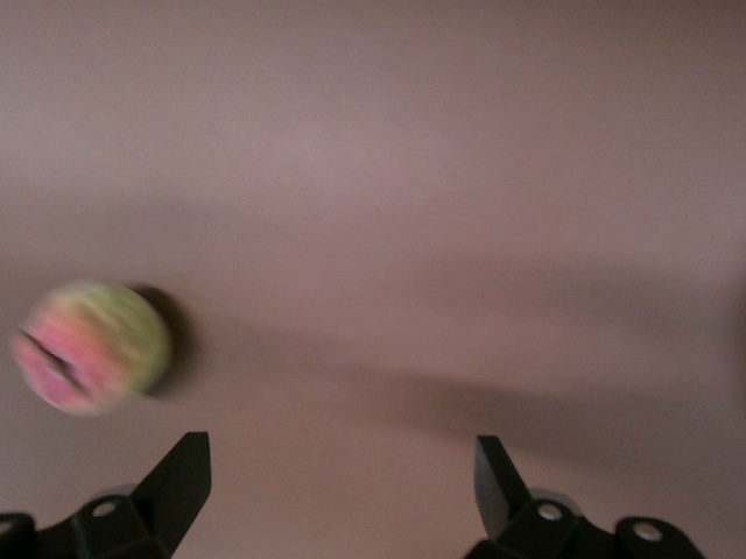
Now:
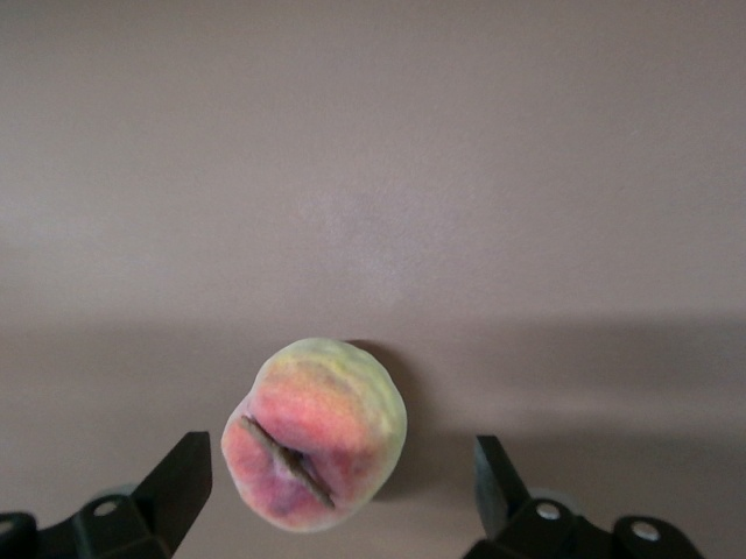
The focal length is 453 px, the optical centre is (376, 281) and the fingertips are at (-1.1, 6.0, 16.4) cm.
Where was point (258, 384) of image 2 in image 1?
[38, 311]
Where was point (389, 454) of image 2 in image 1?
[136, 371]
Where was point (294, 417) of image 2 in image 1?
[60, 339]
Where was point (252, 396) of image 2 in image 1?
[36, 320]
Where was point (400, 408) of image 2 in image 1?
[154, 340]
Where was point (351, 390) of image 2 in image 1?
[109, 327]
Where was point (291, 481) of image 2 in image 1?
[58, 379]
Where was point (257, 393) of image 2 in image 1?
[39, 318]
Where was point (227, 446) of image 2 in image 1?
[17, 351]
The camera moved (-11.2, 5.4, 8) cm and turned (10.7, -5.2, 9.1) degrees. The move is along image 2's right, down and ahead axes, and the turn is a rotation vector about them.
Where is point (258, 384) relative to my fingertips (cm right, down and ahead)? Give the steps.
In image 1: (38, 311)
Lens distortion: small
Corrected for the turn = (38, 311) rotated by (-10.7, 5.2, -9.1) degrees = (101, 443)
Shift in x = 101 - 258 = -157 px
Pixels from centre = 101 - 376 = -275 px
Depth = (focal length * move right - pixels from centre * move ahead) / shift = (453 * (-11.2) - (-275) * 8) / (-157) = (-5073.6 - (-2200)) / (-157) = -2873.6 / (-157) = 18.3 cm
Right of the camera = (x - centre x) * depth / focal length = (258 - 376) * 18.3 / 453 = -4.8 cm
Down from the camera = (y - centre y) * depth / focal length = (384 - 281) * 18.3 / 453 = 4.2 cm
Offset = (right, down, depth) - fingertips = (-4.8, 4.2, 18.3) - (-1.1, 6.0, 16.4) = (-3.7, -1.8, 1.9) cm
Between the fingers? no
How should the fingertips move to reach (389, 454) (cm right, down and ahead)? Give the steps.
In image 1: (136, 371)
Lens distortion: small
Corrected for the turn = (136, 371) rotated by (-10.7, 5.2, -9.1) degrees = (197, 493)
Shift in x = 197 - 389 = -192 px
Pixels from centre = 197 - 376 = -179 px
Depth = (focal length * move right - pixels from centre * move ahead) / shift = (453 * (-11.2) - (-179) * 8) / (-192) = (-5073.6 - (-1432)) / (-192) = -3641.6 / (-192) = 19.0 cm
Right of the camera = (x - centre x) * depth / focal length = (389 - 376) * 19.0 / 453 = 0.5 cm
Down from the camera = (y - centre y) * depth / focal length = (454 - 281) * 19.0 / 453 = 7.3 cm
Offset = (right, down, depth) - fingertips = (0.5, 7.3, 19.0) - (-1.1, 6.0, 16.4) = (1.6, 1.3, 2.6) cm
Between the fingers? no
